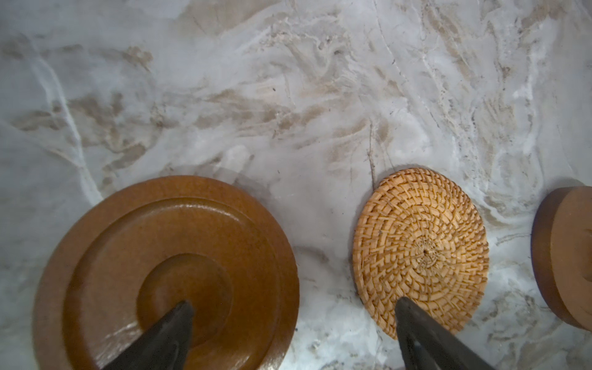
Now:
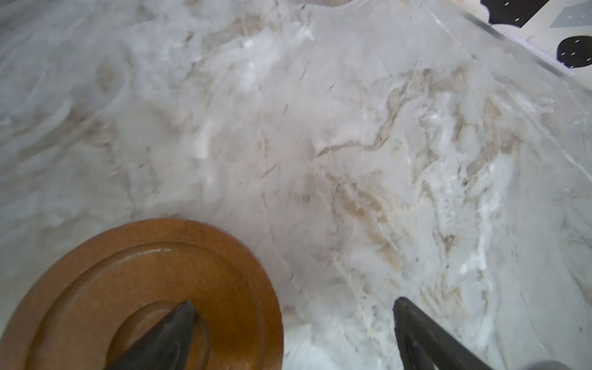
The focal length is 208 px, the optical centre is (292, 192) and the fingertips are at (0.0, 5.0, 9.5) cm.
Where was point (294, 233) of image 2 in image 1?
[395, 31]
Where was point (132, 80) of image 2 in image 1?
out of view
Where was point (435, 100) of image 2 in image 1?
out of view
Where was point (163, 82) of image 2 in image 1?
out of view
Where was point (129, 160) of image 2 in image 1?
out of view
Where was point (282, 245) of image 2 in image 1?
[387, 37]
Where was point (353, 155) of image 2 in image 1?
out of view
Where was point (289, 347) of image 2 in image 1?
[393, 108]
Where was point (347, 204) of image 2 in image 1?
[432, 21]
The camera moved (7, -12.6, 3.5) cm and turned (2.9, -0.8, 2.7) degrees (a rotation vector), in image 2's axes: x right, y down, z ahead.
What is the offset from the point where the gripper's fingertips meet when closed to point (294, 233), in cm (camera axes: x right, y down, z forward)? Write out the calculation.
Match in image 1: (395, 31)
Lens distortion: small
Corrected for the turn = (395, 31) rotated by (-2.9, 0.8, -2.7) degrees = (387, 42)
Shift in y = 42 - 233 = -191 px
Pixels from centre = 42 - 192 = -150 px
Depth = (focal length × move down - pixels from centre × move ahead) / shift = (208 × (-12.6) - (-150) × 3.5) / (-191) = (-2620.8 - (-525)) / (-191) = -2095.8 / (-191) = 11.0 cm
Right of the camera ≈ 0.1 cm
Down from the camera ≈ 2.0 cm
Offset = (right, down, depth) - fingertips = (0.1, 2.0, 11.0) - (0.0, 5.0, 9.5) = (0.1, -3.0, 1.5) cm
Would closing now pinch that exact spot? no
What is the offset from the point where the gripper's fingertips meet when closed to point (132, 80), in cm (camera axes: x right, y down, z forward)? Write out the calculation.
Match in image 1: out of view, so can't triangulate
Estimated depth ≈ 11.1 cm
Right of the camera ≈ -8.6 cm
Down from the camera ≈ -5.6 cm
Offset = (right, down, depth) - fingertips = (-8.6, -5.6, 11.1) - (0.0, 5.0, 9.5) = (-8.6, -10.6, 1.6) cm
Would closing now pinch that exact spot? no
